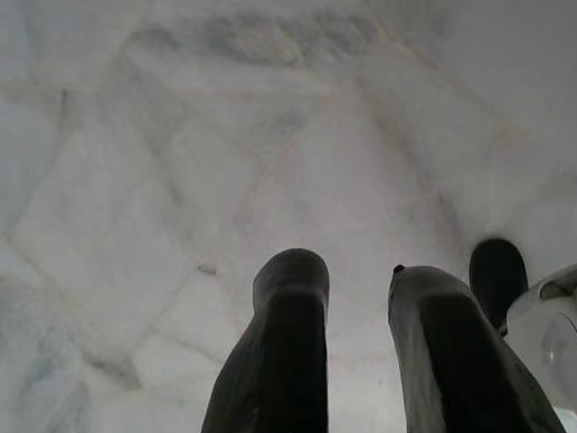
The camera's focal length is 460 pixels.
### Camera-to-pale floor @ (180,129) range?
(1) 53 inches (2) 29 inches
(2) 29 inches

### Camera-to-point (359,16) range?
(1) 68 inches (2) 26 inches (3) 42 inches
(2) 26 inches

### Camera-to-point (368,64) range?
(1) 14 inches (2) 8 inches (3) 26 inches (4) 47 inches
(3) 26 inches

